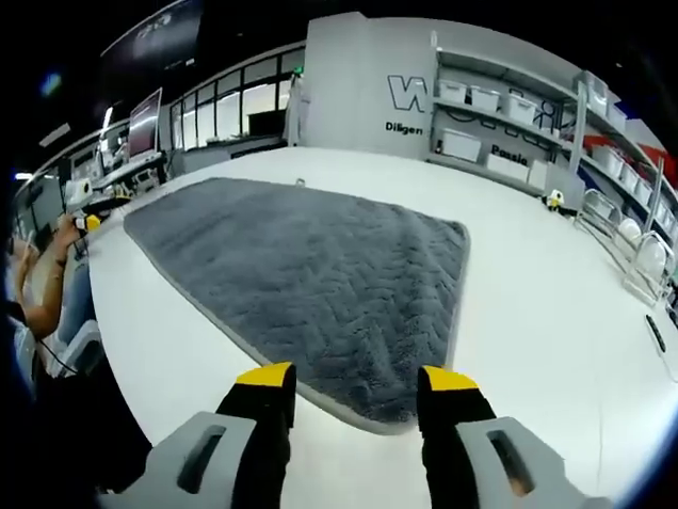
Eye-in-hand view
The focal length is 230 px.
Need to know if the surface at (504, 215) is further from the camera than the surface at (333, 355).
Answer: Yep.
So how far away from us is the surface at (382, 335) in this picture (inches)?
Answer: 6.3 inches.
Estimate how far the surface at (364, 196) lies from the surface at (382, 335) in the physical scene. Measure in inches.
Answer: 12.8 inches.
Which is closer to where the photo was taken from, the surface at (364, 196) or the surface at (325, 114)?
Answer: The surface at (364, 196).
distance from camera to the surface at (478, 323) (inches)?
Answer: 6.7 inches.
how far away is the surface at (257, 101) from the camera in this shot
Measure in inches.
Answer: 136.6 inches.
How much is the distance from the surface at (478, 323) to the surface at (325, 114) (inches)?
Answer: 119.5 inches.
